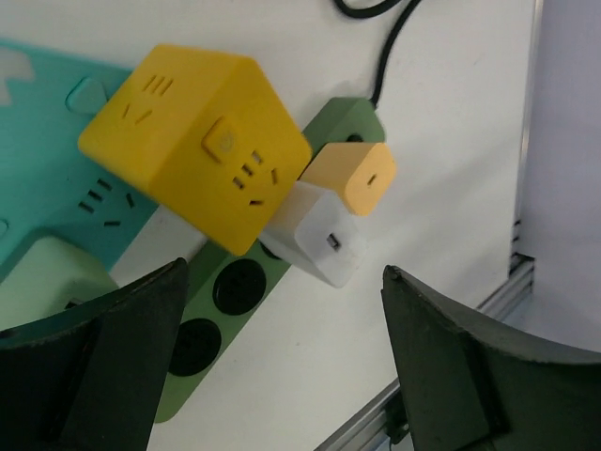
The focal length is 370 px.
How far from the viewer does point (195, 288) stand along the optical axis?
214mm

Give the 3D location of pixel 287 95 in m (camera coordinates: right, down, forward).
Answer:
(-0.008, -0.090, 0.249)

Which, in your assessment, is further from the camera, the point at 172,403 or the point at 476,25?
the point at 476,25

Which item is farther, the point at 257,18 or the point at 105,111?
the point at 257,18

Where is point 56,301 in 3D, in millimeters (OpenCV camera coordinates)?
(-88, 27, 133)

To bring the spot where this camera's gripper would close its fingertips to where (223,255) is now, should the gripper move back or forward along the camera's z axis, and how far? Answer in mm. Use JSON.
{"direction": "forward", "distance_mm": 71}

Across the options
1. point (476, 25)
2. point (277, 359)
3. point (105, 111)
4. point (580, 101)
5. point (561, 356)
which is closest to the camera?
point (561, 356)

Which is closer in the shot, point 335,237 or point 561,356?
point 561,356

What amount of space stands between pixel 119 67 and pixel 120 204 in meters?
0.069

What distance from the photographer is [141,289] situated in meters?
0.108

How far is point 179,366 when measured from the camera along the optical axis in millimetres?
214

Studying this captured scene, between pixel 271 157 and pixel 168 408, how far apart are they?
167mm

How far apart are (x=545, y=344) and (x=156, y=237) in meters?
0.198

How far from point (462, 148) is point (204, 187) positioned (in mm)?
353

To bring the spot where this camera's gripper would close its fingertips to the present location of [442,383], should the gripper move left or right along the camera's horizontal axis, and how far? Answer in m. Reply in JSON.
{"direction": "right", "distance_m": 0.040}

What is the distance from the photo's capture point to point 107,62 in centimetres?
18.1

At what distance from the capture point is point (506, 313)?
60.8cm

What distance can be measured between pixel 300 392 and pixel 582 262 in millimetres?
509

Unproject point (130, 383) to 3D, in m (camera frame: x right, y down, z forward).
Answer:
(-0.046, 0.043, 0.100)

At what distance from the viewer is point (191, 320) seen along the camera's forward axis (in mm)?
213

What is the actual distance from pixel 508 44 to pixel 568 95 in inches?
6.40

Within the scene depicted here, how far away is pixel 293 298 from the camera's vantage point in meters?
0.300

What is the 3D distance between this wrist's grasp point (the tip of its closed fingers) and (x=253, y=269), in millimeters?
83

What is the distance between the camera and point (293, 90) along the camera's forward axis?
9.88 inches

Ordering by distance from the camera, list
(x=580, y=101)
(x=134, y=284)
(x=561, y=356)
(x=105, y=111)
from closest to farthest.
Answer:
(x=561, y=356) < (x=134, y=284) < (x=105, y=111) < (x=580, y=101)

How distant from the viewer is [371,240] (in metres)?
0.344

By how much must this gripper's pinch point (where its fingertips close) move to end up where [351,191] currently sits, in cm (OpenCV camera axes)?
(3.5, -3.8, 5.6)
